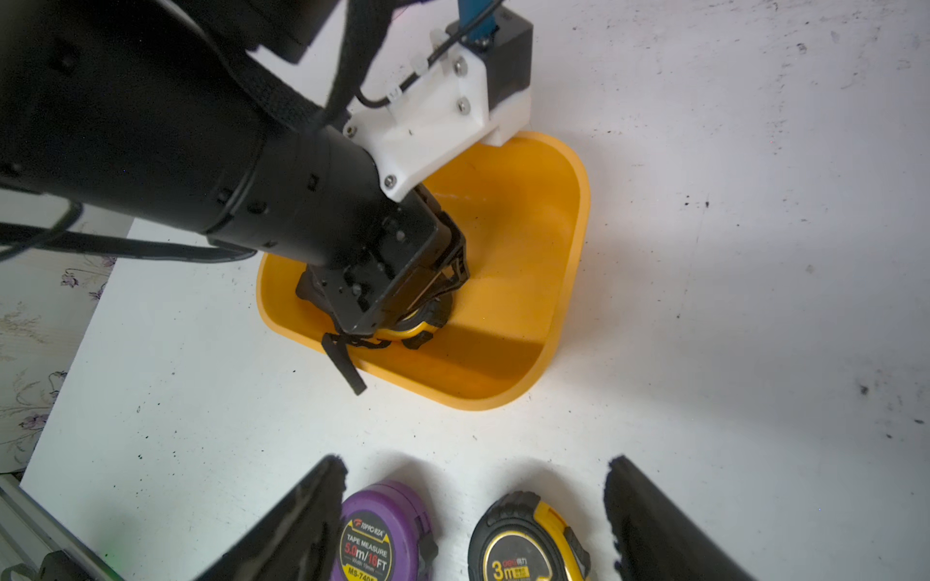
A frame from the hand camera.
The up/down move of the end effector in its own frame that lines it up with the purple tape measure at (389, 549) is 0.135 m down.
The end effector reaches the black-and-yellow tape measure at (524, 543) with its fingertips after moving 0.029 m to the right, 0.102 m down and 0.036 m forward.
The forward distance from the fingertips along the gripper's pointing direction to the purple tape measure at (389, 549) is 0.049 m.
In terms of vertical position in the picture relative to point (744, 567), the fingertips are further up.
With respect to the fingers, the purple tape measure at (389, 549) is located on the left.
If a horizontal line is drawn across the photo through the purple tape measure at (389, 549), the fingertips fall above it.
